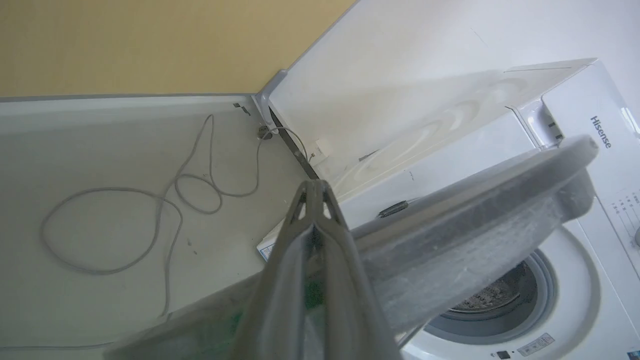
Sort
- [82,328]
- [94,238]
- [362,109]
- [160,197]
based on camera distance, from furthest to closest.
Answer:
1. [362,109]
2. [160,197]
3. [94,238]
4. [82,328]

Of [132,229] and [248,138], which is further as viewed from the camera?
[248,138]

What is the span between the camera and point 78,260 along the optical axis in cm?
46.6

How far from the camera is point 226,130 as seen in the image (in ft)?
3.073

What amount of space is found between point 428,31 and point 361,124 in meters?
0.392

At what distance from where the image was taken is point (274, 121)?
1.157 m

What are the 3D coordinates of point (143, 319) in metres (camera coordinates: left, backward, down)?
(0.362, -0.496, 0.303)

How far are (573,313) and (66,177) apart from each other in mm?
1067

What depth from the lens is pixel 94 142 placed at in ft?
1.910

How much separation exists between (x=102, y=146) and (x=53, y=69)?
203 mm

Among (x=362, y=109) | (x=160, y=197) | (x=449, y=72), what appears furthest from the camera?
(x=362, y=109)

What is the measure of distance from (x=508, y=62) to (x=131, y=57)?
41.35 inches

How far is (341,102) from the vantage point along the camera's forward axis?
1021mm

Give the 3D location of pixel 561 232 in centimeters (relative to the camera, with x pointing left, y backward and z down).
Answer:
(-42.0, -39.9, 10.0)

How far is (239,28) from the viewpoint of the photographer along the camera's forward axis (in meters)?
0.634

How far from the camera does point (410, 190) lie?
481 mm

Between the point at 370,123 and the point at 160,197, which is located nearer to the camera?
the point at 160,197

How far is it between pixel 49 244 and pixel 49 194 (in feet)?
0.348

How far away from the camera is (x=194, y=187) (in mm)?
724

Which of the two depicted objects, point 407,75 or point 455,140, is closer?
point 455,140

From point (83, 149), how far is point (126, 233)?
0.744 ft

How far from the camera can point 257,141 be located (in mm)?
1043

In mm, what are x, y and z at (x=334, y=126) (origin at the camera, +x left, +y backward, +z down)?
(-77, -1066, -207)
